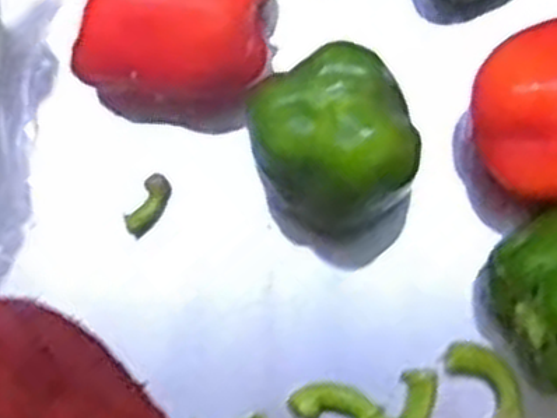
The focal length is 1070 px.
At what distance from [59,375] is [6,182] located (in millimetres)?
100

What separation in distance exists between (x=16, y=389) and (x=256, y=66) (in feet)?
0.57

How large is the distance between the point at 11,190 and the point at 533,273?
0.25 metres

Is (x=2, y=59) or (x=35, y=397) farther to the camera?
(x=2, y=59)

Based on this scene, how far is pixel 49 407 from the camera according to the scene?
0.47 meters

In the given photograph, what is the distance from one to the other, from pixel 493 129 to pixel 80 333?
0.21m

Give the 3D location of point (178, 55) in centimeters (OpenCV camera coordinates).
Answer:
(-4.4, -6.7, 46.9)

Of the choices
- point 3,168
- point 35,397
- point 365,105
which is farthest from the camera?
point 3,168

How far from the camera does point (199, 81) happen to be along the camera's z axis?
48.3 centimetres

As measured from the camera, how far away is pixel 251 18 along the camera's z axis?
474mm

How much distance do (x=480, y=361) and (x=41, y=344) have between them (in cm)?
19.7

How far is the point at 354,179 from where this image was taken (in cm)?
43.9

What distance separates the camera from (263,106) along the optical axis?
0.43 metres

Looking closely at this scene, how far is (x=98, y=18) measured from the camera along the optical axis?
1.518 feet

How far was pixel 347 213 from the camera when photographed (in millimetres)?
465

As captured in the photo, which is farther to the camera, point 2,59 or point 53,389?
point 2,59

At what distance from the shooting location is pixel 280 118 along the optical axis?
428 millimetres

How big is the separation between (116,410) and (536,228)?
0.655ft

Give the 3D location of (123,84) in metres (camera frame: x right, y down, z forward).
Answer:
(-0.071, -0.058, 0.498)

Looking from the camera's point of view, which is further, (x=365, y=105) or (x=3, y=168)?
(x=3, y=168)

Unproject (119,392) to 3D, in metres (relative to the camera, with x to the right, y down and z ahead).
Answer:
(-0.071, 0.081, 0.491)

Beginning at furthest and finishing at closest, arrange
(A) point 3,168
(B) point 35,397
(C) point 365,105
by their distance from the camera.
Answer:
1. (A) point 3,168
2. (B) point 35,397
3. (C) point 365,105

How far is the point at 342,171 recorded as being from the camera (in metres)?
0.43
